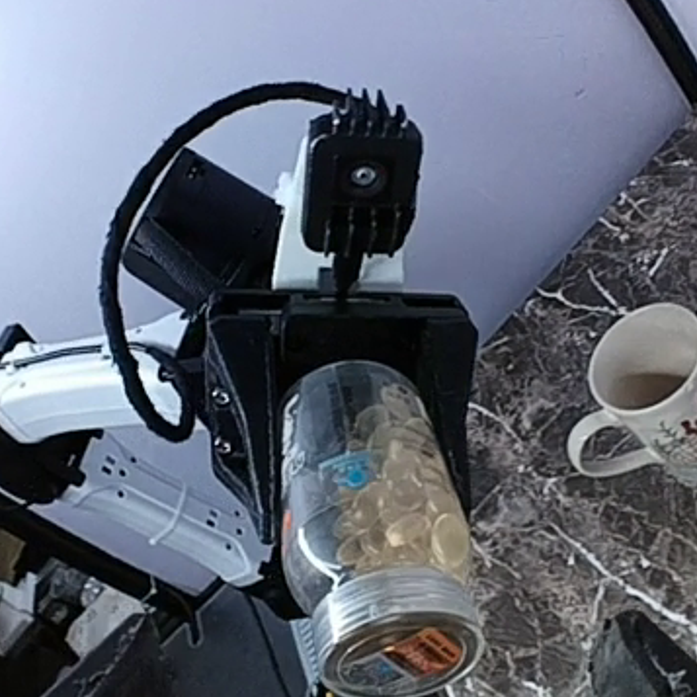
Prompt: If the camera's view of one object were obstructed by the other after lining them up, which would be doing the obstructing, the jar or the mug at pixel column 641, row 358?
Response: The jar.

Prompt: If the jar were pushed straight toward the mug, which way would it move from the camera's view, left or right?
Response: Right.

Prompt: Suppose scene points in front of the lens get negative z values. Which object's z is the minimum of the two, the jar or the mug?
Response: The mug.

Prompt: If this photo were rotated a quarter turn anticlockwise, which part would the mug end up in, top or bottom?
Response: Top.

